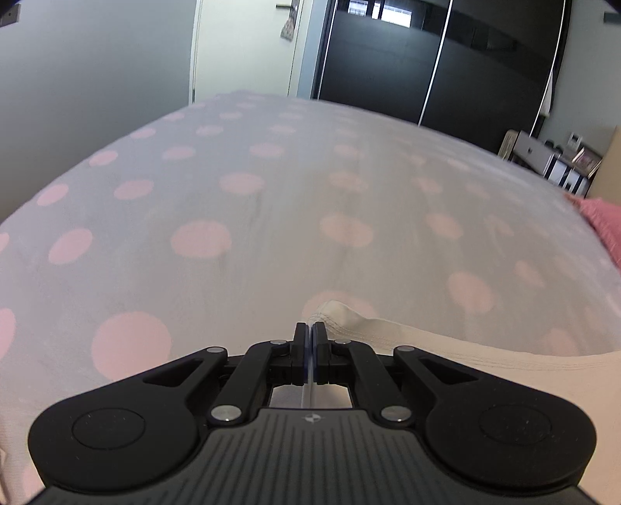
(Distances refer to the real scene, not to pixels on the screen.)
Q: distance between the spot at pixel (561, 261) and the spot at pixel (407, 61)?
1827mm

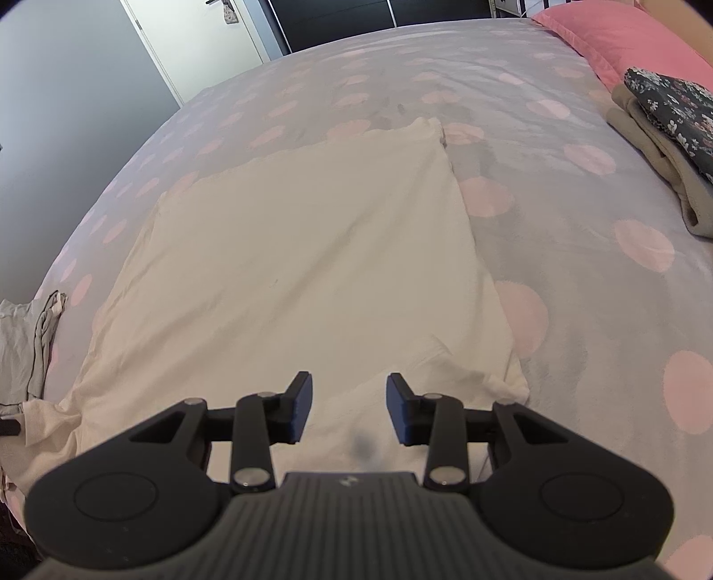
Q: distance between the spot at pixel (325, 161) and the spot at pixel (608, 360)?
412mm

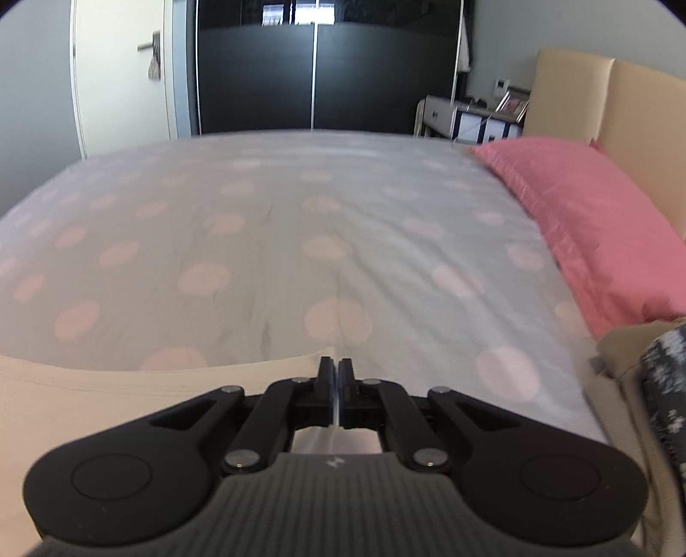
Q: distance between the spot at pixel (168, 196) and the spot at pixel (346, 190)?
379mm

